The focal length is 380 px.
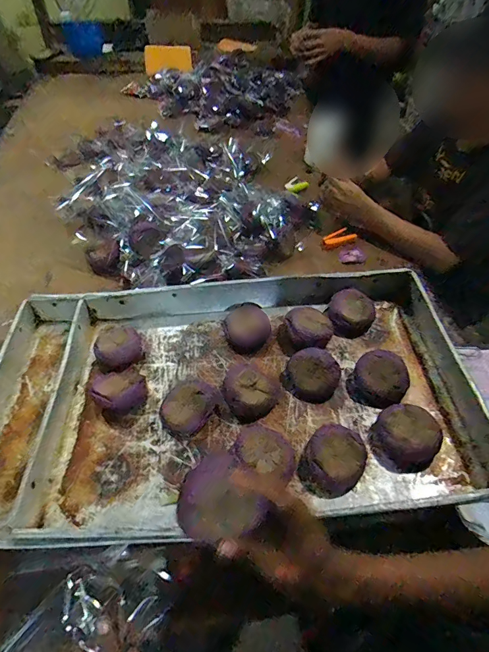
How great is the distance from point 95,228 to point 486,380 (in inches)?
35.44

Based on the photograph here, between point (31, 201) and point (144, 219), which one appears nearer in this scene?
point (144, 219)

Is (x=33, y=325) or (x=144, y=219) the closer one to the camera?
(x=33, y=325)

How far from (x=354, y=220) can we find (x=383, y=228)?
7.9cm

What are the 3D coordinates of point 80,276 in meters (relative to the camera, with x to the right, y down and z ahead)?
(-0.382, -0.114, 0.894)

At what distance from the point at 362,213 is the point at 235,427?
70.6cm

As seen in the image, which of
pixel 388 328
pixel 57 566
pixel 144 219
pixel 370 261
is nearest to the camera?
pixel 57 566

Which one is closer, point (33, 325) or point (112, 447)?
point (112, 447)

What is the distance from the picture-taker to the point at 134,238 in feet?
2.891

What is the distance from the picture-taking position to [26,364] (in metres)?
0.671

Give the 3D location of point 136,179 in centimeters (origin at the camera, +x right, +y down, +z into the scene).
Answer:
(-28.6, -38.9, 101.7)

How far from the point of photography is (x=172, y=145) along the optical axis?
116.1 cm

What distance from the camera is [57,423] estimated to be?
58.2cm

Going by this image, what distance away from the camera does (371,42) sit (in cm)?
118.7

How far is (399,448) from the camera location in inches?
20.97

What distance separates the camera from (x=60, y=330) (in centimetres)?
72.1

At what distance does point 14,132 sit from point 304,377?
132.0 cm

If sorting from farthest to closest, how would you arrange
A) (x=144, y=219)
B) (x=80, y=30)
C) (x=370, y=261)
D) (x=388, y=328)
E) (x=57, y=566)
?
(x=80, y=30) > (x=370, y=261) > (x=144, y=219) > (x=388, y=328) > (x=57, y=566)

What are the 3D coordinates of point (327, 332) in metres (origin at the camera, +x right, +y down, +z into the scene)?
(0.146, 0.012, 0.678)

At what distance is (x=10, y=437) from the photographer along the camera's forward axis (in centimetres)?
58.5

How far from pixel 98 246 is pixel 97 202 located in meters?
0.112

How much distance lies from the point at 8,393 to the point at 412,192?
133.4 centimetres

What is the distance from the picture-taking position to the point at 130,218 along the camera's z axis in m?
0.886
